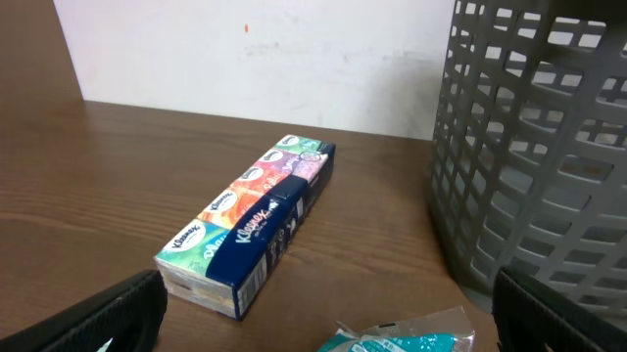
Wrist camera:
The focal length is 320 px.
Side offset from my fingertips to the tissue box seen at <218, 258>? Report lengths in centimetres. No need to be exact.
8 left

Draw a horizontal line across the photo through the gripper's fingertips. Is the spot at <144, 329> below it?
Yes.

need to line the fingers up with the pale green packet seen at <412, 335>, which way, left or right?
right

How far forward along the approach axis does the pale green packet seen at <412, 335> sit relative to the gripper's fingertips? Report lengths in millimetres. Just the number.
56

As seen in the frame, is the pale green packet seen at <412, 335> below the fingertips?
Yes.

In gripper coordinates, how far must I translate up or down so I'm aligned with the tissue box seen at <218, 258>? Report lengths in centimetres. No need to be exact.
10 down

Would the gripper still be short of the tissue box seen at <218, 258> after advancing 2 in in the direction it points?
Yes.

